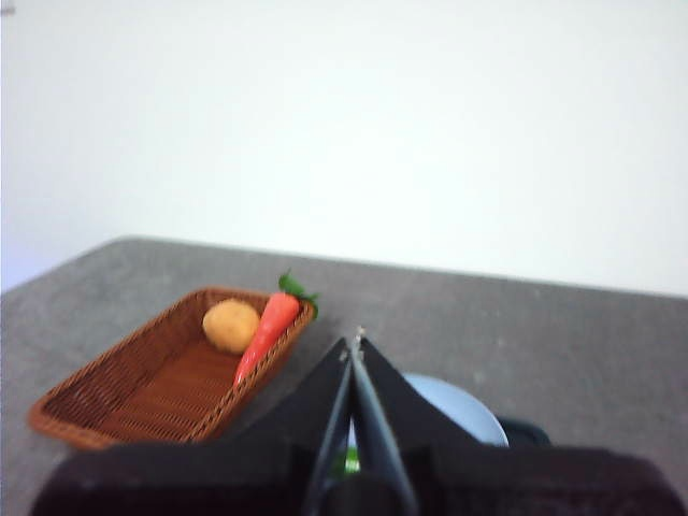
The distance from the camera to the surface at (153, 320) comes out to 23.8 in.
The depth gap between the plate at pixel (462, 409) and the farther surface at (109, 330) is 8.1 in.
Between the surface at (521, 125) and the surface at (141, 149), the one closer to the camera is the surface at (521, 125).
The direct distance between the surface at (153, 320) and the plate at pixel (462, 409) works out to 15.1 in.
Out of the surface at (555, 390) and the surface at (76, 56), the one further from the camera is the surface at (76, 56).
